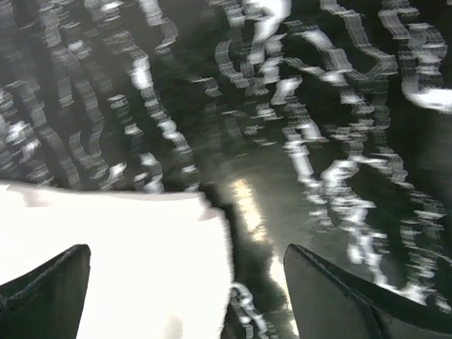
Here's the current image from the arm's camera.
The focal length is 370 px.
To bring the tool in line with the white towel @ 162,270, nudge it left.
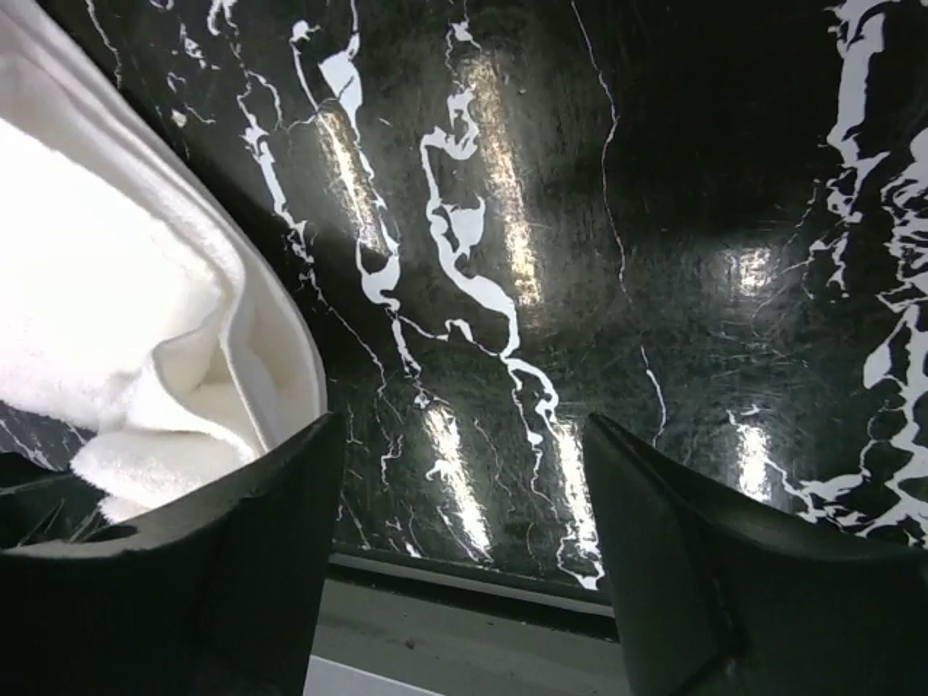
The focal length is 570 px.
To bring the tool in line with the white towel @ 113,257, nudge it left.
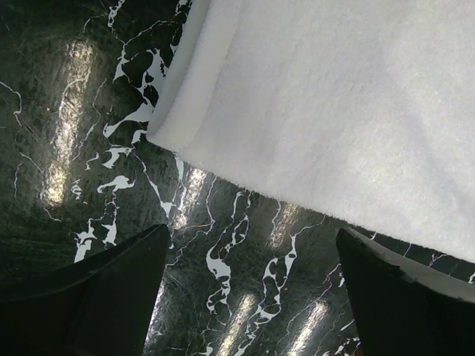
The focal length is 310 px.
To bring the tool in line with the white towel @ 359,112, nudge it right.
